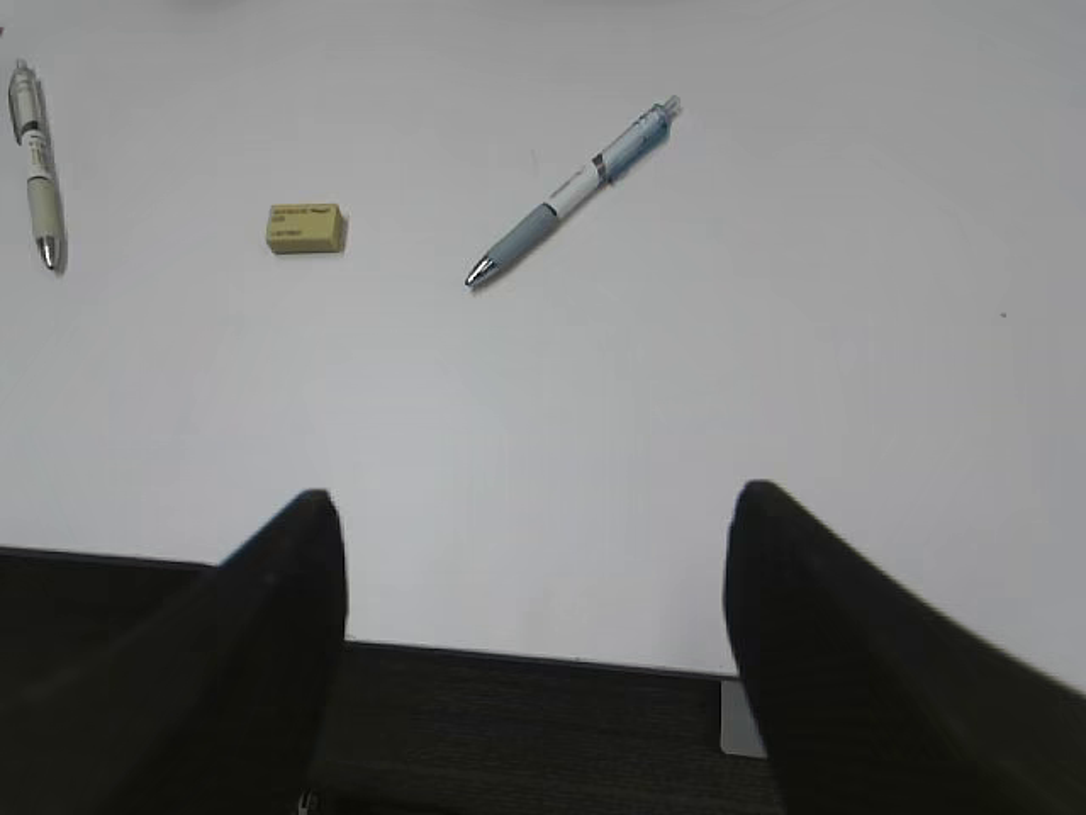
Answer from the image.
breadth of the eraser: 2.3 centimeters.
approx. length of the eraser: 3.6 centimeters.
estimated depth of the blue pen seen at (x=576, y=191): 38.9 centimeters.
